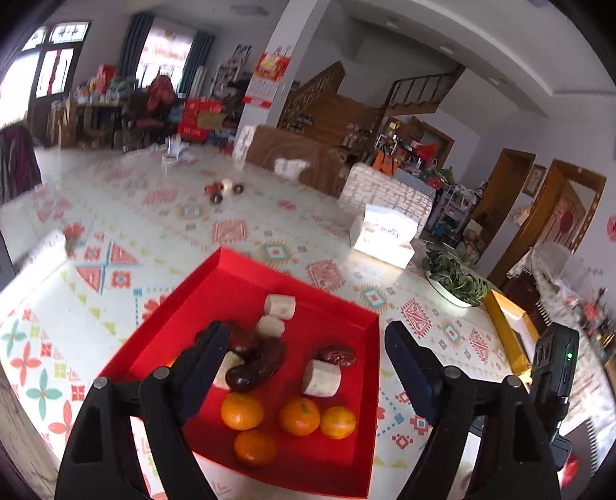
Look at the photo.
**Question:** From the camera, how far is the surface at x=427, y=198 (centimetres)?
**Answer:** 94.3

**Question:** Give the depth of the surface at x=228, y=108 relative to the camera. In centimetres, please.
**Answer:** 229.4

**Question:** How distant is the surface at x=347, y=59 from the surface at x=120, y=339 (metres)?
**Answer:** 5.847

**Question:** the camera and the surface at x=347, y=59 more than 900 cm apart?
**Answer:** no

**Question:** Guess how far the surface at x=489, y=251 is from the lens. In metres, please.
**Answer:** 2.568

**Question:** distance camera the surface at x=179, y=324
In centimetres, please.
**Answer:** 22.1

